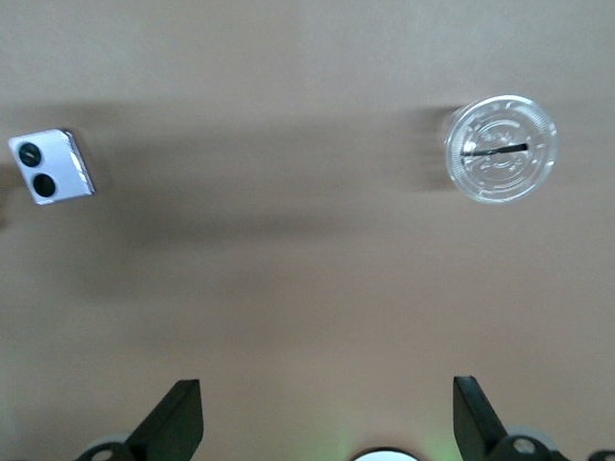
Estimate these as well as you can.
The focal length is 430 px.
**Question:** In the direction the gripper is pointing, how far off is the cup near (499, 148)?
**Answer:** 23 cm

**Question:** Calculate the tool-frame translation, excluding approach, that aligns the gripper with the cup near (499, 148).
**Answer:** right by 14 cm, up by 11 cm

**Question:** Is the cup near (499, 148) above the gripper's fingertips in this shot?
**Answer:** yes

